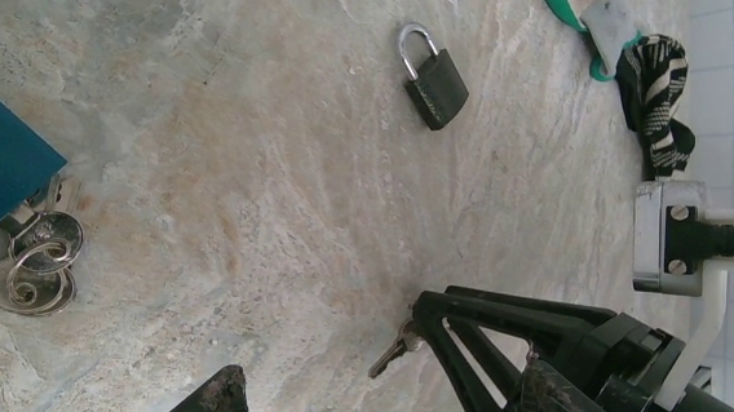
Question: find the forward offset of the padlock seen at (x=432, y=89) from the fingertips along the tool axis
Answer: 0.180 metres

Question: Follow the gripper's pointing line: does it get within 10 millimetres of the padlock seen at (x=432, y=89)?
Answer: no

